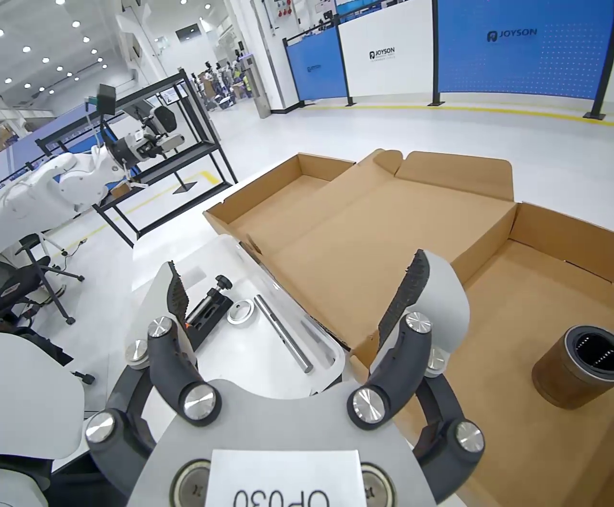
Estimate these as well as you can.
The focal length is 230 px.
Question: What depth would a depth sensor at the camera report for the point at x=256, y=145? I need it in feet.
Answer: 10.9 feet or so.

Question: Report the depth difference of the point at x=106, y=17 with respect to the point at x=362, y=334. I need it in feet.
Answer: About 10.7 feet.

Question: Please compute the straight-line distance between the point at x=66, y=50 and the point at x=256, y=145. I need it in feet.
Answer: roughly 13.7 feet

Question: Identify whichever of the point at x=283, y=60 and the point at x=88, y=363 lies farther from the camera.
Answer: My answer is the point at x=283, y=60.

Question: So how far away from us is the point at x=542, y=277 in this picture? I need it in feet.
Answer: Depth: 0.9 feet.

